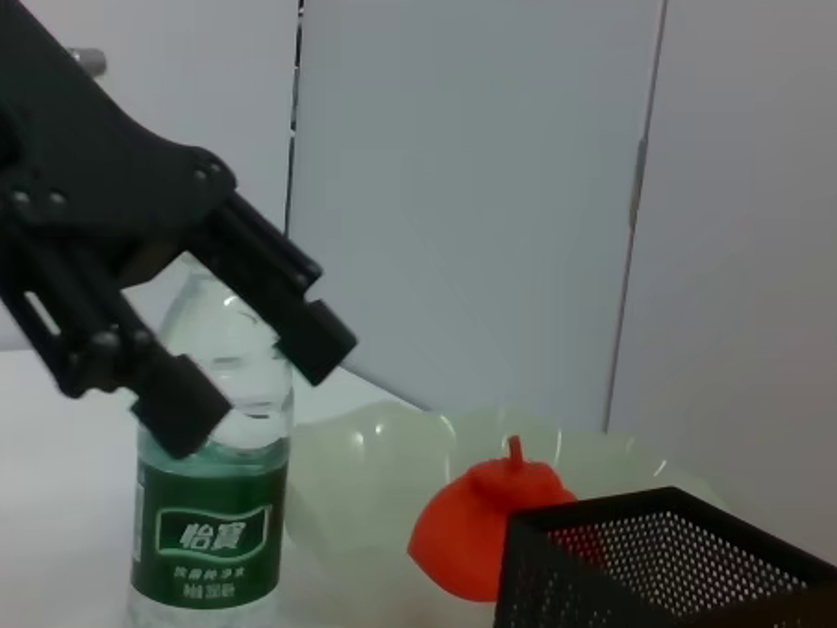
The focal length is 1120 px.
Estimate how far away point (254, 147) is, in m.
0.924
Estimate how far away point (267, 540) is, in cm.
44.0
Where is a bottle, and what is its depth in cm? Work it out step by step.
Pixel: (212, 502)
Endpoints: (137, 464), (288, 476)
Apparent size = sqrt((288 - 137)^2 + (476 - 464)^2) = 151 px
Actual size: about 5.8 cm
Distance = focal length * actual size / apparent size = 1120 * 5.8 / 151 = 43.0 cm
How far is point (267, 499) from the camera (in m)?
0.435
